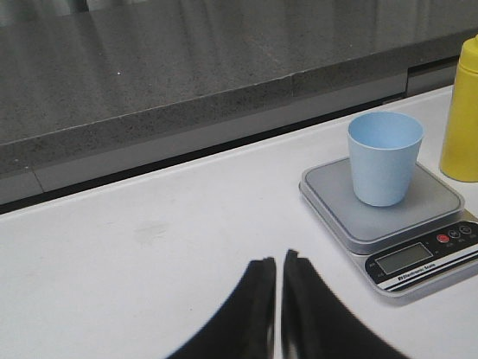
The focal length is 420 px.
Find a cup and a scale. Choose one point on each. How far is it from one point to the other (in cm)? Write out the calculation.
Cup: pixel (385, 138), depth ≈ 46.5 cm
Scale: pixel (416, 244), depth ≈ 43.6 cm
Offset across the image ≈ 11.4 cm
Depth offset = 46.5 - 43.6 = 2.9 cm
Straight-line distance = √(offset across the image² + depth offset²) = √(11.4² + 2.9²) = 11.8 cm
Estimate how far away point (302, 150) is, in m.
0.628
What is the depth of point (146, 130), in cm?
57.8
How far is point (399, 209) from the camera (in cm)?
45.7
